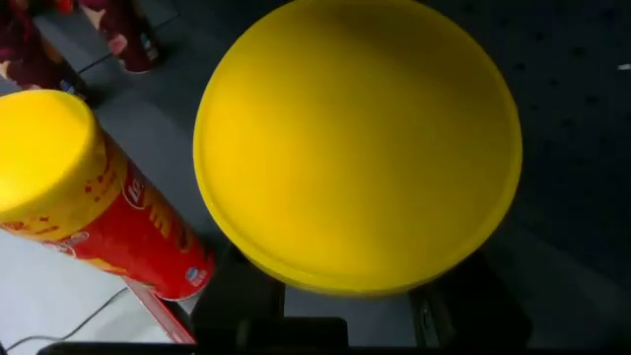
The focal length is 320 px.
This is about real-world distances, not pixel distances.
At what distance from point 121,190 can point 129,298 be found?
0.223 metres

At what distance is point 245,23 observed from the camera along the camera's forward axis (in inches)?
17.51

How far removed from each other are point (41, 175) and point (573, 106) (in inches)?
12.71

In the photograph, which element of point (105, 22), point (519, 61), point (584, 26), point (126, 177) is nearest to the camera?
point (126, 177)

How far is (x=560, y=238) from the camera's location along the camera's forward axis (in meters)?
0.323

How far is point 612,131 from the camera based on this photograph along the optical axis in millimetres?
230

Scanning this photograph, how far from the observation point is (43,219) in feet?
0.432

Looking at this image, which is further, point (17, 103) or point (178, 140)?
point (178, 140)

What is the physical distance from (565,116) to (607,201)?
0.291 feet

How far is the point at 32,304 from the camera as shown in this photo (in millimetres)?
337

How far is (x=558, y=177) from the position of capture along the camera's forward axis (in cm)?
28.3

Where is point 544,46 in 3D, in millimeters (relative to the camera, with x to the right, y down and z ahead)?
(161, -93, 222)

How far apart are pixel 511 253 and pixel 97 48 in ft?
2.110

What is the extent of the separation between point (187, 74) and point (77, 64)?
17.8cm

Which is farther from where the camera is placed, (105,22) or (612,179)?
(105,22)

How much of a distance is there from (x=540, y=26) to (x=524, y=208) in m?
0.191

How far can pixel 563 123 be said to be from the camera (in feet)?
0.818

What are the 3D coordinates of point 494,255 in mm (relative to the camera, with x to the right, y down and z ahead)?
(185, 77, 328)

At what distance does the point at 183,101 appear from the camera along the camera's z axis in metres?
0.446

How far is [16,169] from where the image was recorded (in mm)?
128

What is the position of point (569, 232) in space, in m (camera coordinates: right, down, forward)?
(0.251, 0.051, 0.314)

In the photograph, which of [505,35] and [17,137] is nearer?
[17,137]

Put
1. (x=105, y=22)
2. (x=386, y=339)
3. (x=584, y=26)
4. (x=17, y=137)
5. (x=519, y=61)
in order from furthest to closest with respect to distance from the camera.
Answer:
(x=105, y=22) → (x=386, y=339) → (x=519, y=61) → (x=584, y=26) → (x=17, y=137)
